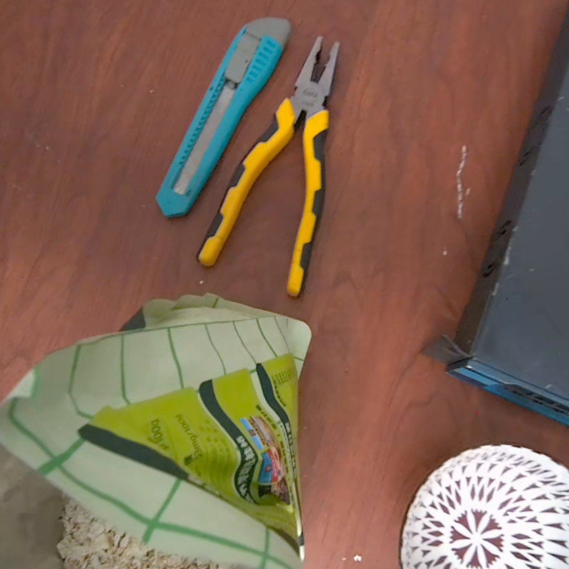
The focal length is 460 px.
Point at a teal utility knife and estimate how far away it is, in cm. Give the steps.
Position in the image: (253, 55)
Endpoints: (165, 214), (274, 18)
Apparent size = √((274 - 165)² + (214 - 18)²) = 224 px
Real size ≈ 16.3 cm
Depth = focal length · real size / apparent size = 460 · 16.3 / 224 = 33.5 cm
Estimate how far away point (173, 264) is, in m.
0.33
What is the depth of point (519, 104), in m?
0.34
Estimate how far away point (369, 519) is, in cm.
29.8
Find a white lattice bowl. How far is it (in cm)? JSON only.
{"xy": [505, 543], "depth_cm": 28.2}
